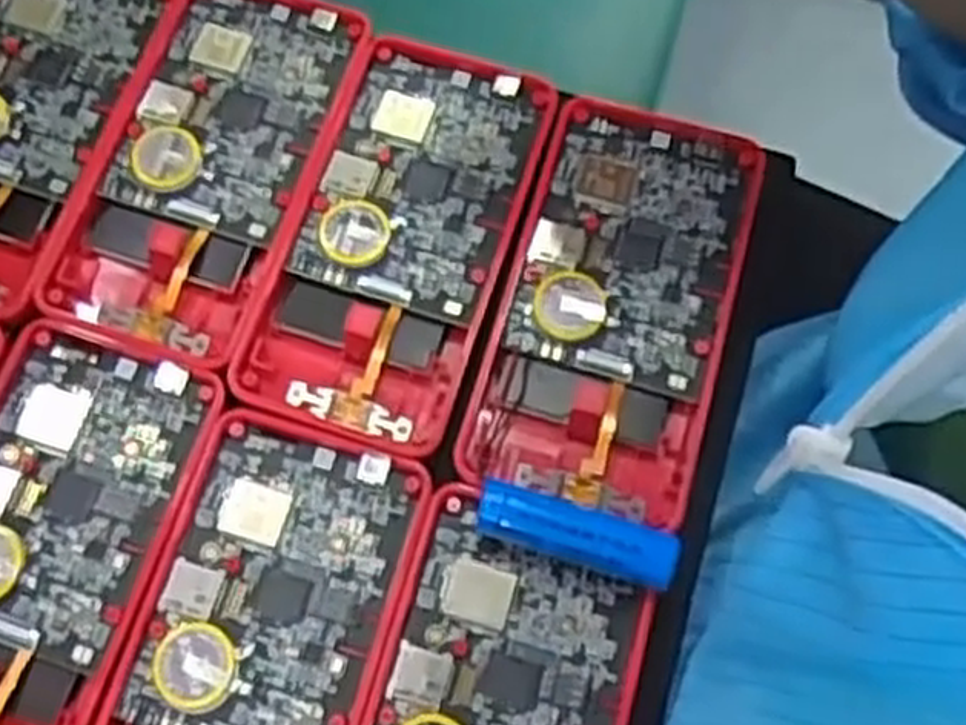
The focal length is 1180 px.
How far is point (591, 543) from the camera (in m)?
0.295
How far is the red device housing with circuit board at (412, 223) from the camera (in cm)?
34.5
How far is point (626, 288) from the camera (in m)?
0.330
